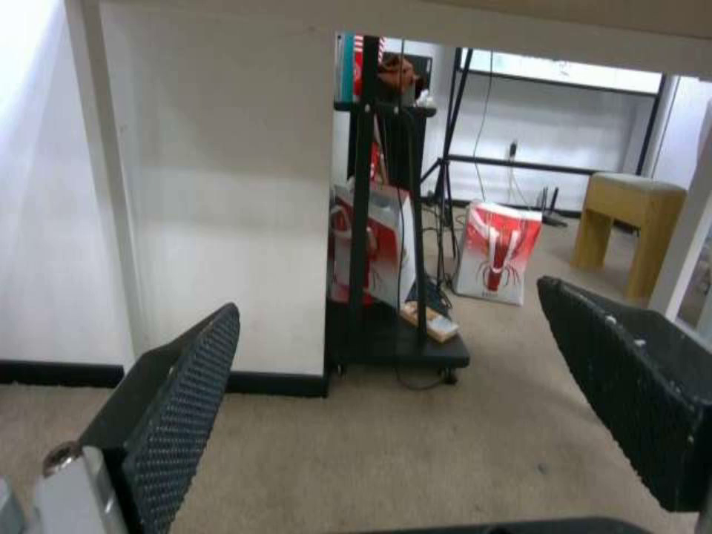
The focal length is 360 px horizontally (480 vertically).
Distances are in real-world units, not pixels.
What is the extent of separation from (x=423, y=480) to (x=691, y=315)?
1.541 meters

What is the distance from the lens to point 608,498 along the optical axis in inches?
30.42

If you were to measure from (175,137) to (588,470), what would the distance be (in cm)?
108.1

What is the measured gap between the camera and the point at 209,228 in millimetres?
815

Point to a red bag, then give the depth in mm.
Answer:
[497, 252], 1455 mm

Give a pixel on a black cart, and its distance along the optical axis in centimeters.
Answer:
(361, 222), 95.8 centimeters

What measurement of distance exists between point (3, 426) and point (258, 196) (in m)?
0.683

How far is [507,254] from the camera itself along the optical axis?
1453mm

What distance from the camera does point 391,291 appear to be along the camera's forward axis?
112.0 cm

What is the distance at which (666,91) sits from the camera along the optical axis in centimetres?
260.9

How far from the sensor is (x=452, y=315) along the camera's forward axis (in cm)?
139.2

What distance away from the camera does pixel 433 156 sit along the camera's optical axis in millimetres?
2766

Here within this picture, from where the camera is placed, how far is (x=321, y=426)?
34.18 inches

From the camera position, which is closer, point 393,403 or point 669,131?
point 393,403

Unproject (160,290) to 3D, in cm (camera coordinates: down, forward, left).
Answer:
(2.9, 84.7, 46.7)

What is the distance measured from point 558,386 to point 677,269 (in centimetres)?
41.0

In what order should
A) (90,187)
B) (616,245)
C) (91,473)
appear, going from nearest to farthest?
(91,473) → (90,187) → (616,245)

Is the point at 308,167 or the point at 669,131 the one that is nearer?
the point at 308,167

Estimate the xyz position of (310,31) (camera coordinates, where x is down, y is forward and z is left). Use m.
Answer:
(-0.369, 0.725, 0.096)
